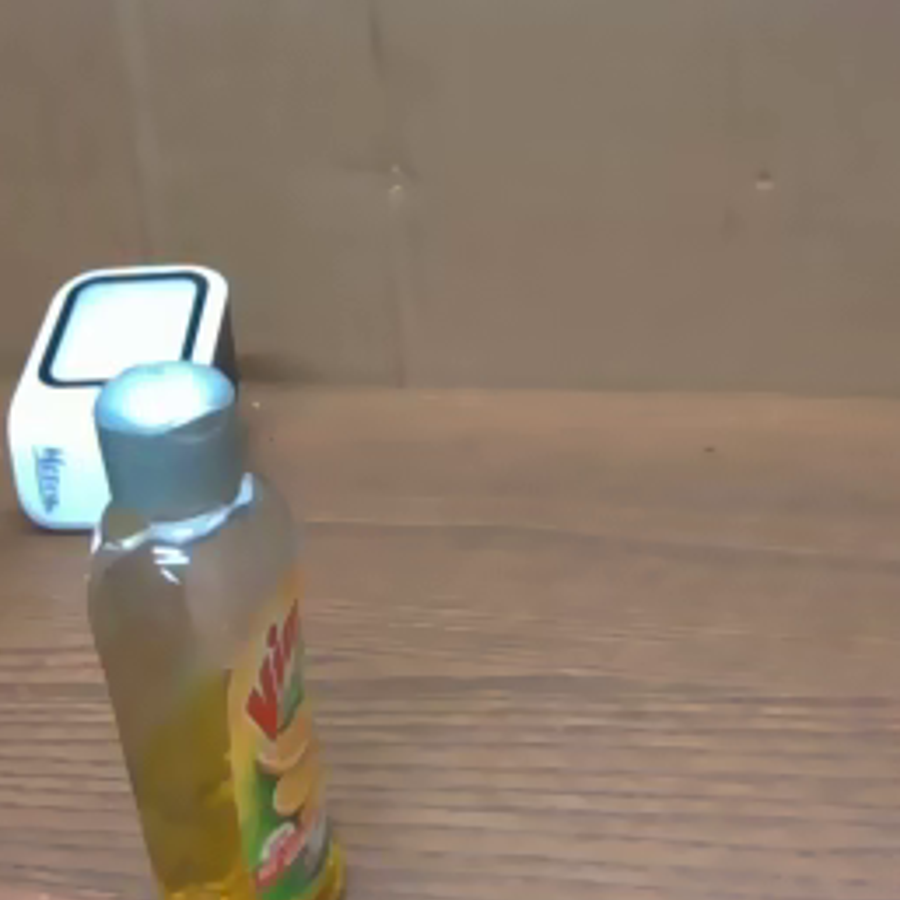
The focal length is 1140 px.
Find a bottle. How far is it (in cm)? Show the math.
Position in the image: (190, 572)
Opposite edges: (109, 694), (303, 665)
Size in pixels = √((303 - 109)² + (694 - 665)²) = 196 px
Actual size ≈ 4.5 cm
Depth = focal length × actual size / size in pixels = 1140 × 4.5 / 196 = 26.2 cm
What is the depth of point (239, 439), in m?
0.254
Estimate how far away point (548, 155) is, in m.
0.584
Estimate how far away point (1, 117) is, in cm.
64.5
